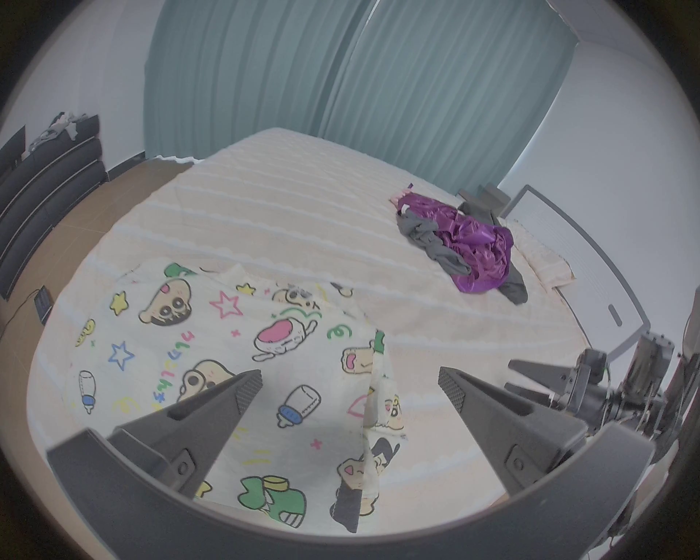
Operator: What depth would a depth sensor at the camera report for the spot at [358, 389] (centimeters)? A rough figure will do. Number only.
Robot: 14
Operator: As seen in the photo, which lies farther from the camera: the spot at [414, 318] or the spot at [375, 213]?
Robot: spot at [375, 213]
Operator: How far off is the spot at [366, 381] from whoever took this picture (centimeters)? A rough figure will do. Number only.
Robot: 15
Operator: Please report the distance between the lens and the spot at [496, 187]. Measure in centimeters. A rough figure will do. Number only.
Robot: 152
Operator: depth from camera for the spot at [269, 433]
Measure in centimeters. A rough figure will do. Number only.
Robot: 10
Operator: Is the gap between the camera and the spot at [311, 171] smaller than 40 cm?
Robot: no
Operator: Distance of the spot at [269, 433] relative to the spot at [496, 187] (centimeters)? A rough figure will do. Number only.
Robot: 237
